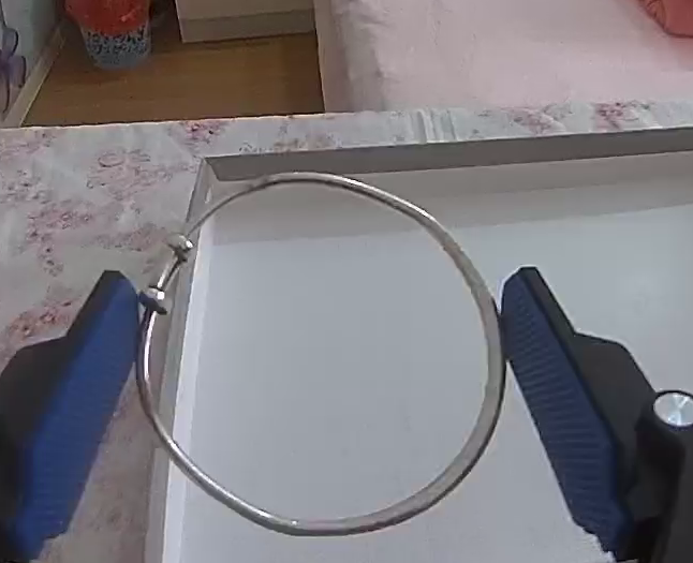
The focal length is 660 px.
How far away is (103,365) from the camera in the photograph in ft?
0.328

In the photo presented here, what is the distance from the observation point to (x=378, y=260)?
0.307m

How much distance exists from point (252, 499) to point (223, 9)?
1871mm

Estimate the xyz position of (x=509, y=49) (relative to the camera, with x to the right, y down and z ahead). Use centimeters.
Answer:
(27.7, -37.8, 103.2)

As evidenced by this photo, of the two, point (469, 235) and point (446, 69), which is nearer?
point (469, 235)

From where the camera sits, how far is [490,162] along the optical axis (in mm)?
321

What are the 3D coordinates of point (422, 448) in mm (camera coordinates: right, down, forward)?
(28, 64, 244)

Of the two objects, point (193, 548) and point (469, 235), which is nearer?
point (193, 548)

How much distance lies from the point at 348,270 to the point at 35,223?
172 mm

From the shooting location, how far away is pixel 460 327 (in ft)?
0.922

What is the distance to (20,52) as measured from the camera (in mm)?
1642

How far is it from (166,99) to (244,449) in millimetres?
1658

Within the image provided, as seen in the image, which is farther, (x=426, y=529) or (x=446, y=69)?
(x=446, y=69)

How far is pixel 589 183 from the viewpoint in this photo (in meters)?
0.328

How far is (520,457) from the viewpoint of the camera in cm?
24.0

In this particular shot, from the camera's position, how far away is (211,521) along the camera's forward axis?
8.84 inches

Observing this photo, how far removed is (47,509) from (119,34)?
192.6 cm

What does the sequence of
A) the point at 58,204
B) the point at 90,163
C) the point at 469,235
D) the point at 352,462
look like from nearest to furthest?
the point at 352,462
the point at 469,235
the point at 58,204
the point at 90,163

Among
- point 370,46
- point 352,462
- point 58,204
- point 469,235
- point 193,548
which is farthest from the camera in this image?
point 370,46

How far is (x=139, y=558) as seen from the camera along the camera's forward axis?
215mm

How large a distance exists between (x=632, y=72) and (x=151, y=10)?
5.120 ft

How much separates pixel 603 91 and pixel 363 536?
911mm

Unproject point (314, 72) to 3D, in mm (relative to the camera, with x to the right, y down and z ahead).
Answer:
(-89, -588, 1793)
